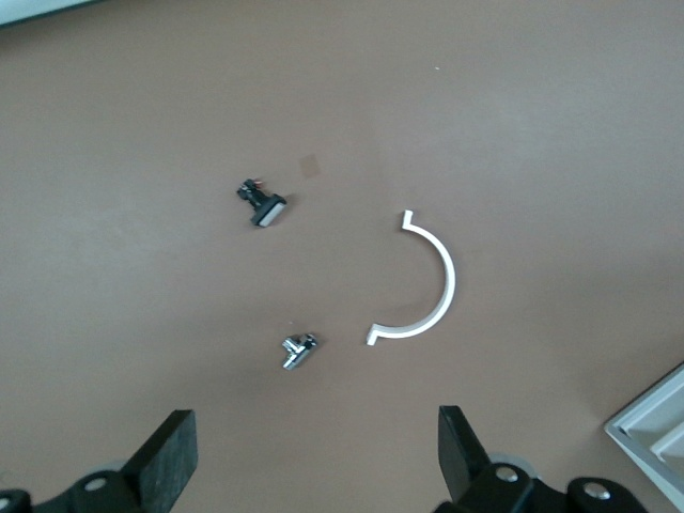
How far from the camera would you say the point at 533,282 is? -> Roughly 57.5 cm.
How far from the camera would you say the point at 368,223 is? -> Roughly 57.8 cm.
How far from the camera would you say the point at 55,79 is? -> Roughly 57.8 cm.
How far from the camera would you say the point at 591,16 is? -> Roughly 53.4 cm.
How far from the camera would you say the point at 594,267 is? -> Roughly 56.9 cm.
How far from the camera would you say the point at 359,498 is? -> Roughly 62.5 cm.
